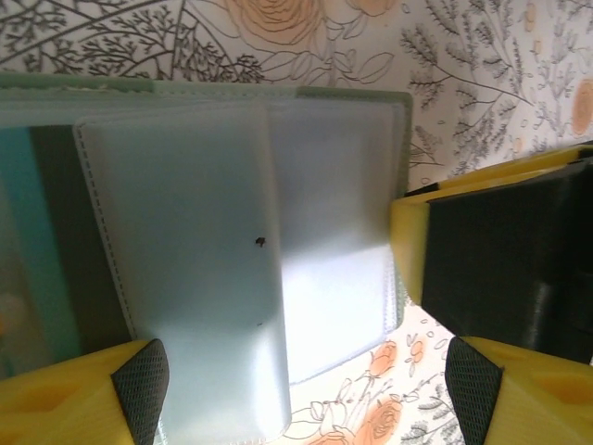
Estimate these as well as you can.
depth reading for pixel [132, 271]:
88 millimeters
range to pixel [69, 274]:
80 millimeters
sensor-to-pixel [248, 275] distance:
104 millimeters
pixel [525, 168] distance from viewpoint:
123 millimeters
estimated depth of pixel [6, 202]:
72 millimeters
depth reading for pixel [564, 231]:
83 millimeters
